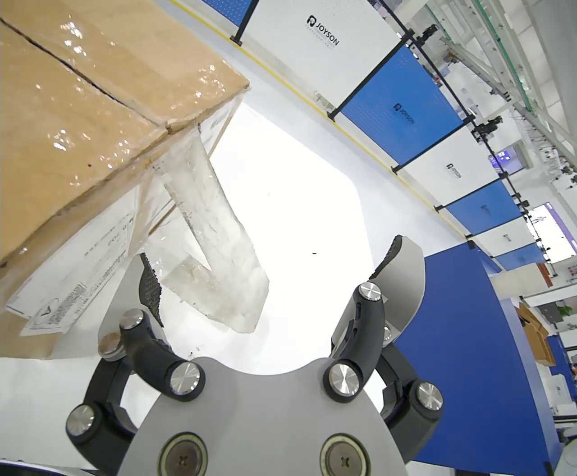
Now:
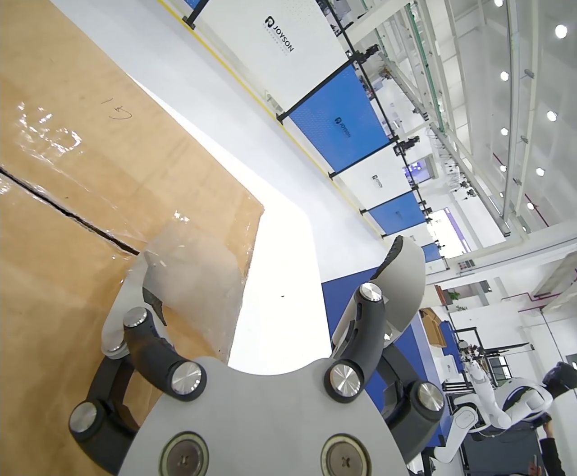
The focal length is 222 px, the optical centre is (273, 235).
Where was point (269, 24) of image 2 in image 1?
[311, 23]
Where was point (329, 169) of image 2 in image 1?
[392, 163]
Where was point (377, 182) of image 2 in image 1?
[454, 172]
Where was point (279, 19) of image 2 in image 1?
[321, 17]
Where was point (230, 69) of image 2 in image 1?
[280, 76]
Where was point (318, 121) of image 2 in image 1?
[373, 114]
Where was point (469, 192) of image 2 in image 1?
[573, 179]
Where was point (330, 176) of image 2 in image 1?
[393, 170]
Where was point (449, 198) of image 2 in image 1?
[549, 190]
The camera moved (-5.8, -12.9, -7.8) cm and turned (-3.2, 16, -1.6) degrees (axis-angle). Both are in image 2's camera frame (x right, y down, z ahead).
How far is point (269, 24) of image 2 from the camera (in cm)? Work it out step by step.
In image 1: (311, 23)
Lens distortion: too large to triangulate
Estimated depth ≈ 210.8 cm
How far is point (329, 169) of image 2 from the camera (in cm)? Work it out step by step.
In image 1: (392, 163)
Lens distortion: too large to triangulate
Estimated depth ≈ 354.3 cm
